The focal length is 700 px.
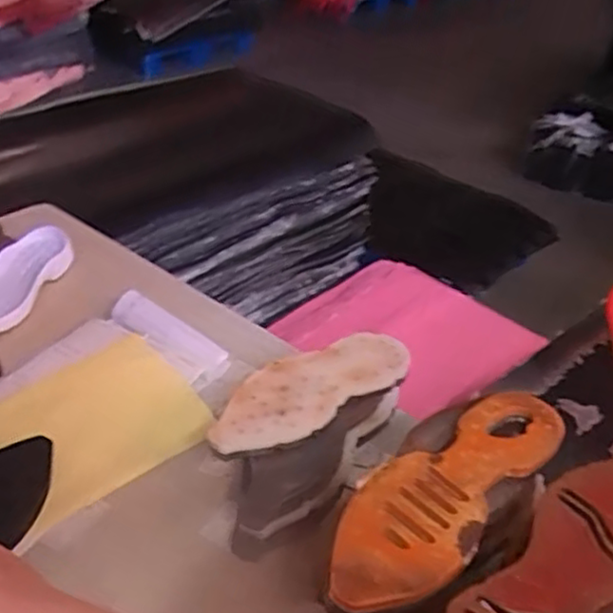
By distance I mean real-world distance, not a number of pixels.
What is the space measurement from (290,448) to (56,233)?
59.3 centimetres

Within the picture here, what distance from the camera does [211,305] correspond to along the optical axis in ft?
3.32

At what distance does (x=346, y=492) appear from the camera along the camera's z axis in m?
0.76

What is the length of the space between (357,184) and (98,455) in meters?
1.25

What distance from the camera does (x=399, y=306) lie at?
1.90 meters

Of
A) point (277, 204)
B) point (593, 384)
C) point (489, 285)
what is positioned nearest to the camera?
point (593, 384)

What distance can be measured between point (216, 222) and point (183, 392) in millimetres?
796

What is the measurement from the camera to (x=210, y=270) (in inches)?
64.21

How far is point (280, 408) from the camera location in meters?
0.69

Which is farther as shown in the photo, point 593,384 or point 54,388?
point 593,384

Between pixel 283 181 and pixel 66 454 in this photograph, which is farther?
pixel 283 181

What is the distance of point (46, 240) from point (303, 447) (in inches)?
23.43

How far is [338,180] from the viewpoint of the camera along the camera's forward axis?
181.1cm

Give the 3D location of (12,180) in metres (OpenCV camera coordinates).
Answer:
(-0.717, -0.308, 1.717)

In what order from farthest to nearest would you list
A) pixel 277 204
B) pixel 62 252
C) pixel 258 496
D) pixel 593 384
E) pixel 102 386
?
pixel 277 204
pixel 593 384
pixel 62 252
pixel 102 386
pixel 258 496

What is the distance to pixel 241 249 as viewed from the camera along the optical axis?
167.0cm

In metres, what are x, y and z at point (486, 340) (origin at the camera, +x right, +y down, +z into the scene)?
(0.472, 0.090, 1.837)

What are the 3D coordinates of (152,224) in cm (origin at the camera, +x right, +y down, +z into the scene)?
(-33.6, -17.8, 153.3)

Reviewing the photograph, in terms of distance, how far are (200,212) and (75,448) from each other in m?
0.89

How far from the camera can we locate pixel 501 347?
1.82 m

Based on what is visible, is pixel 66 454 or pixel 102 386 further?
pixel 102 386

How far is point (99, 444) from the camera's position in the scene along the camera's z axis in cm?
77.7

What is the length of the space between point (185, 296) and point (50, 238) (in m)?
0.23
